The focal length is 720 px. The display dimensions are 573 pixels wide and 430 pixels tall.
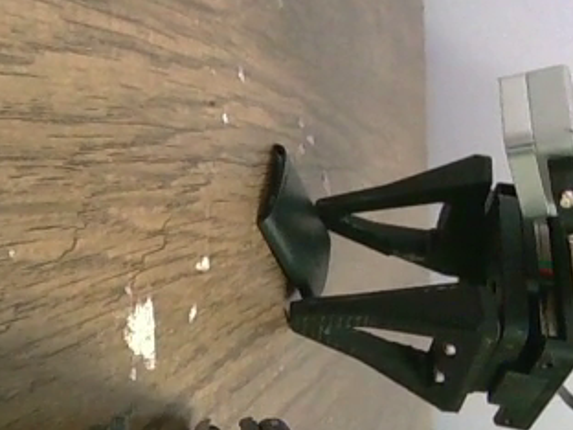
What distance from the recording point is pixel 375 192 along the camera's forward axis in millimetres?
338

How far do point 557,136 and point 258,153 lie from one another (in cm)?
10.3

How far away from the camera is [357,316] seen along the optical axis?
29.7cm

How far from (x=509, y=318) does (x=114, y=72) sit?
173 millimetres

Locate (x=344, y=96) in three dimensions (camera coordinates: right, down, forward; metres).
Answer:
(0.032, -0.068, 0.419)

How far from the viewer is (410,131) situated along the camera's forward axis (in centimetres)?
66.3

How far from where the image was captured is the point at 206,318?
229 mm

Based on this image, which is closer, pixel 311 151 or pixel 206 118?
pixel 206 118

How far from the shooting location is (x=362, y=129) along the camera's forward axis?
1.520 feet

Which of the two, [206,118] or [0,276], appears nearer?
[0,276]

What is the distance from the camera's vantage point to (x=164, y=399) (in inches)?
7.87

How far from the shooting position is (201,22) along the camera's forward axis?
0.227 m

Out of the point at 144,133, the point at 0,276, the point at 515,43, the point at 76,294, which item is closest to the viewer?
the point at 0,276

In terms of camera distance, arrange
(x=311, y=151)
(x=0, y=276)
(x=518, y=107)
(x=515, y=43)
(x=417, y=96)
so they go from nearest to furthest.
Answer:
(x=0, y=276), (x=518, y=107), (x=311, y=151), (x=417, y=96), (x=515, y=43)

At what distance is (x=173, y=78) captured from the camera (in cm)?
20.7

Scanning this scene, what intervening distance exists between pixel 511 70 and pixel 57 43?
0.701m

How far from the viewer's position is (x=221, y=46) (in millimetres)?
244

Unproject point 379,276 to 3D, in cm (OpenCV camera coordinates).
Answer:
(6.2, 4.2, 50.7)

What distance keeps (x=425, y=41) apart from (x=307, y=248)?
1.800 ft

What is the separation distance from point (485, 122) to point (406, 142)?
19.3cm

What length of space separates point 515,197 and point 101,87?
0.209 m

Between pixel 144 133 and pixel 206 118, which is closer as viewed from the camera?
pixel 144 133

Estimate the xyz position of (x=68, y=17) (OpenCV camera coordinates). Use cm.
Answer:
(-4.9, -4.5, 15.7)
